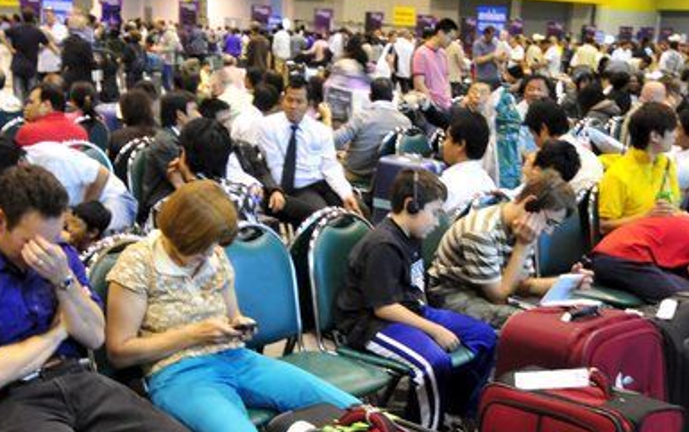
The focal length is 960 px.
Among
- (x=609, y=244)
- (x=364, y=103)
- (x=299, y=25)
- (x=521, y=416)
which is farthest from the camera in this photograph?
(x=299, y=25)

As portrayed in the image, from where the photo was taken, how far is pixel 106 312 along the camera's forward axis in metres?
2.91

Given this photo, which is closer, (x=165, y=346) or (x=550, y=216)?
(x=165, y=346)

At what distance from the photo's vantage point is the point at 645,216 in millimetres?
4722

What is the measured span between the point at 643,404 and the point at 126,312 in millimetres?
1520

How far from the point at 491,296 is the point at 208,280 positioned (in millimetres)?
1428

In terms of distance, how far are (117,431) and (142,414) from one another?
3.3 inches

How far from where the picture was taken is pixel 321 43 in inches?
728

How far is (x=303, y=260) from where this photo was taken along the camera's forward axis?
373cm

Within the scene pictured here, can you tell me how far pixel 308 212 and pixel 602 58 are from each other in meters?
12.7

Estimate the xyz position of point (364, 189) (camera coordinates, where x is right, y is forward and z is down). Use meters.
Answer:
(0.15, 7.12, -0.20)

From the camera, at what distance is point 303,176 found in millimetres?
6047

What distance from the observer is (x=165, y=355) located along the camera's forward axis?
291 centimetres

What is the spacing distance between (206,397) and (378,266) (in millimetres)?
941

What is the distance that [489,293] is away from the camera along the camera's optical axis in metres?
3.98

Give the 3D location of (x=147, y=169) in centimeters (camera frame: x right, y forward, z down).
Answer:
(-107, 517, -25)

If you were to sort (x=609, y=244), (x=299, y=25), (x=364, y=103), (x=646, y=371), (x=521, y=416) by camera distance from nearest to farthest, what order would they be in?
(x=521, y=416) < (x=646, y=371) < (x=609, y=244) < (x=364, y=103) < (x=299, y=25)

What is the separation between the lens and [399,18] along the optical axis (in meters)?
29.7

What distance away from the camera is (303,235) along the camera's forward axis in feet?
12.2

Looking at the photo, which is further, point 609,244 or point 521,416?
point 609,244

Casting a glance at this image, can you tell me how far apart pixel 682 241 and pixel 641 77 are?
26.8 feet

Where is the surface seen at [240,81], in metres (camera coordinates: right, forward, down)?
(-0.94, 8.67, -1.20)

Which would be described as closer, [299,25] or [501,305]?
[501,305]
